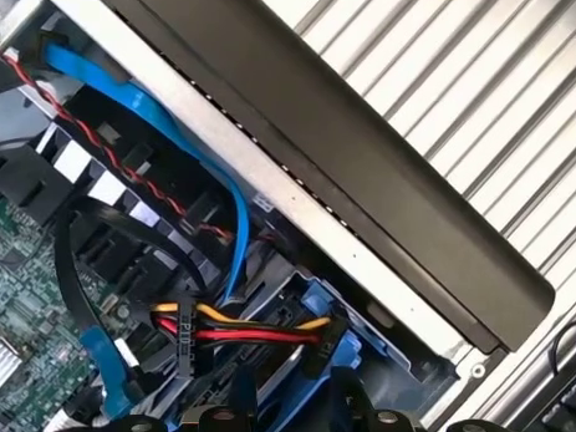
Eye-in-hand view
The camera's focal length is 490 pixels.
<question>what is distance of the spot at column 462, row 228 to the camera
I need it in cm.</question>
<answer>about 17.1 cm</answer>
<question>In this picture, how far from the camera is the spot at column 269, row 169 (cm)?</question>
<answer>about 16.1 cm</answer>
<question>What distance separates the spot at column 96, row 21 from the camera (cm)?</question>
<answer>about 15.3 cm</answer>
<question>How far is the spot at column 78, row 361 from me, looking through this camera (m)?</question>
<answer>about 0.299 m</answer>
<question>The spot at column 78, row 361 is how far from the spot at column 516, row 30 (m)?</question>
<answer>about 0.373 m</answer>
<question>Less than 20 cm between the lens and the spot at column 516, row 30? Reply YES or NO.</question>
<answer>NO</answer>
